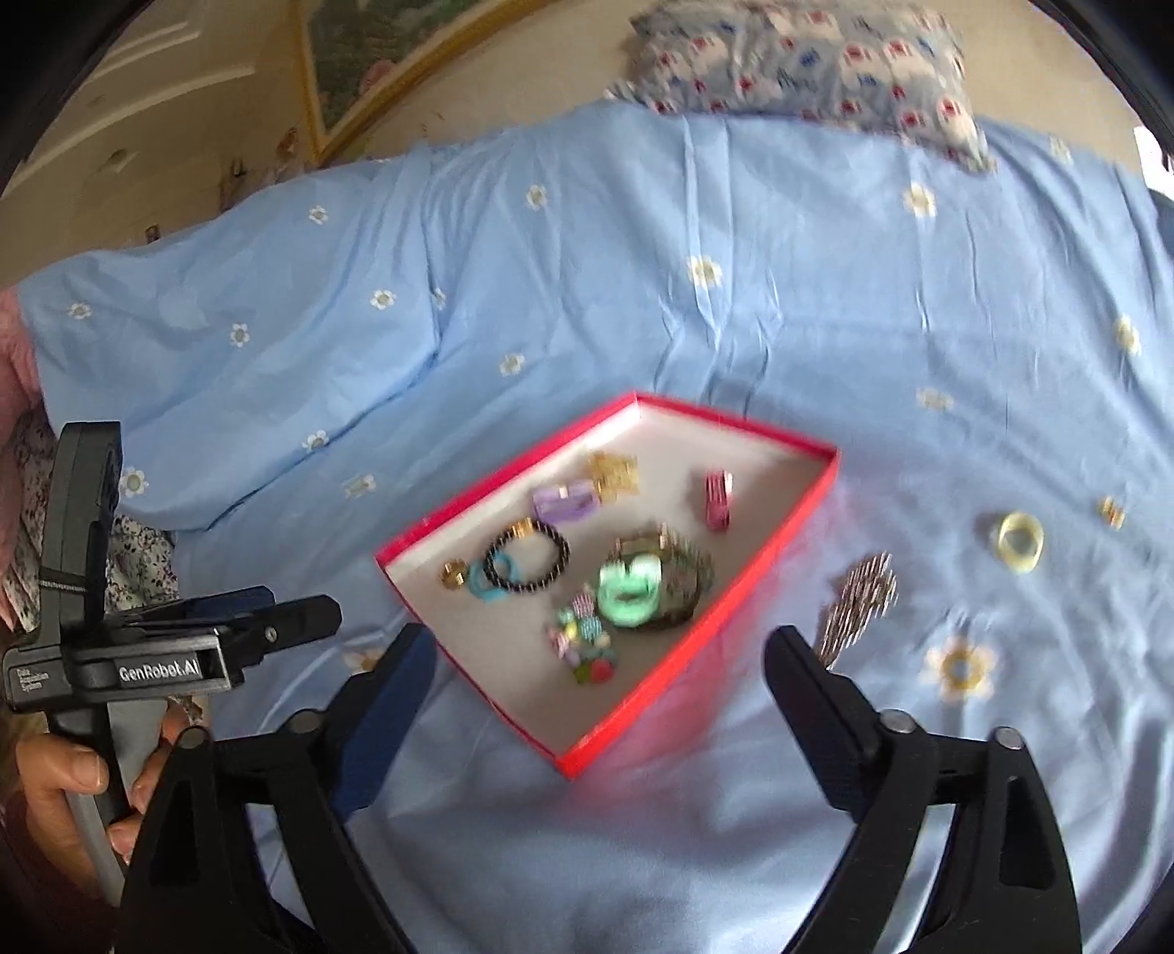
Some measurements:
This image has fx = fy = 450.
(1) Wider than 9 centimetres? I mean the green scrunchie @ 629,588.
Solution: no
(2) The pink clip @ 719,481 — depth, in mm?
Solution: 327 millimetres
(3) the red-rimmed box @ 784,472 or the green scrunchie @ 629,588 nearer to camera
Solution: the green scrunchie
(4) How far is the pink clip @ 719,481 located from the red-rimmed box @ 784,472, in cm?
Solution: 5.7 centimetres
